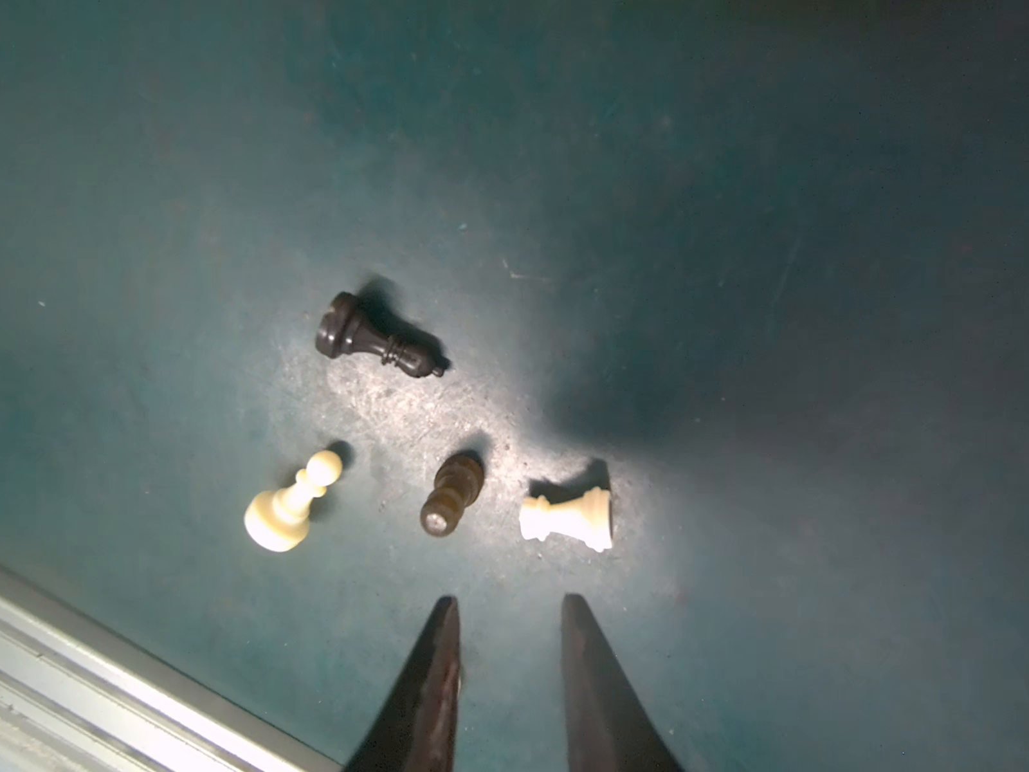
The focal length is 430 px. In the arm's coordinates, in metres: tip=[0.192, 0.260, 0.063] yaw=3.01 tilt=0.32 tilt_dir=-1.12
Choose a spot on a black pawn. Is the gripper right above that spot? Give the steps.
Black pawn: at (460, 475)
Spot straight below the gripper: (525, 519)
Gap right in the picture ≈ -0.022 m
Gap up in the picture ≈ 0.011 m
Picture right, in the arm's axes = (cos(yaw), sin(yaw)) = (cos(3.01), sin(3.01)) = (-0.991, 0.131)
Picture up, in the arm's axes = (-sin(yaw), cos(yaw)) = (-0.131, -0.991)
Move = gap right × picture right + gap up × picture up = -0.022 × (-0.991, 0.131) + 0.011 × (-0.131, -0.991) = (0.020, -0.014) m
Target = tip + move = (0.192, 0.260) + (0.020, -0.014) = (0.212, 0.246) m
Distance to move = √(0.020² + (-0.014)²) = 0.024 m
Lined up (within 0.02 m)? 0.024 ≥ 0.02, so no
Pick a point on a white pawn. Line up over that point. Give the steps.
White pawn: at (276, 516)
Spot straight below the gripper: (525, 519)
Gap right in the picture ≈ -0.084 m
Gap up in the picture ≈ -0.004 m
Picture right, in the arm's axes = (cos(yaw), sin(yaw)) = (cos(3.01), sin(3.01)) = (-0.991, 0.131)
Picture up, in the arm's axes = (-sin(yaw), cos(yaw)) = (-0.131, -0.991)
Move = gap right × picture right + gap up × picture up = -0.084 × (-0.991, 0.131) + (-0.004) × (-0.131, -0.991) = (0.084, -0.007) m
Target = tip + move = (0.192, 0.260) + (0.084, -0.007) = (0.276, 0.253) m
Distance to move = √(0.084² + (-0.007)²) = 0.084 m
Lined up already (within 0.02 m)? 0.084 ≥ 0.02, so no
